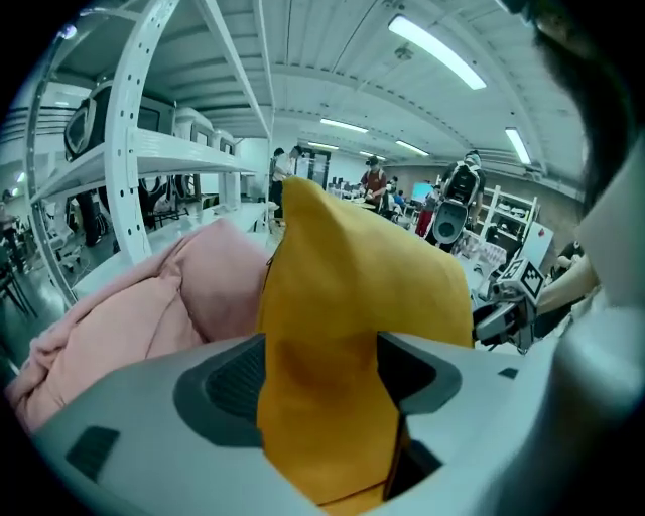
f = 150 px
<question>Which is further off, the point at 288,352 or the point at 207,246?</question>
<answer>point at 207,246</answer>
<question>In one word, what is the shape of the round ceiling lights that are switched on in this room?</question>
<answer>Elongated</answer>
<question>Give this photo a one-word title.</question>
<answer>Workshop</answer>
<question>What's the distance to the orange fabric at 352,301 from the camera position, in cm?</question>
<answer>11.7</answer>
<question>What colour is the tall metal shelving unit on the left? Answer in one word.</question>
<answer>White</answer>
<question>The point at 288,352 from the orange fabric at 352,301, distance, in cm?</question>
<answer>6.9</answer>
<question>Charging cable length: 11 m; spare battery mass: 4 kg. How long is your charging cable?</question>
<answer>The charging cable is 11 m long.</answer>
